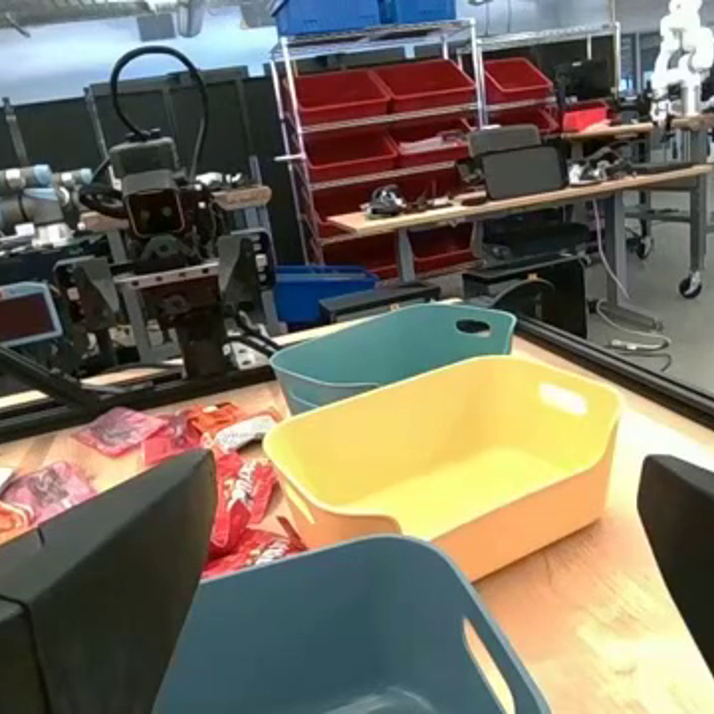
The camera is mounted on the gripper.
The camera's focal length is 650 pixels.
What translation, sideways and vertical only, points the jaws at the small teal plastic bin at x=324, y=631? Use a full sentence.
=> The lateral and vertical move bringing the gripper in line with the small teal plastic bin at x=324, y=631 is 2.7 cm left and 11.1 cm down.
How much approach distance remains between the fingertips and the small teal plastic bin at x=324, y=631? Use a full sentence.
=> The forward distance from the fingertips along the gripper's axis to the small teal plastic bin at x=324, y=631 is 8.1 cm.
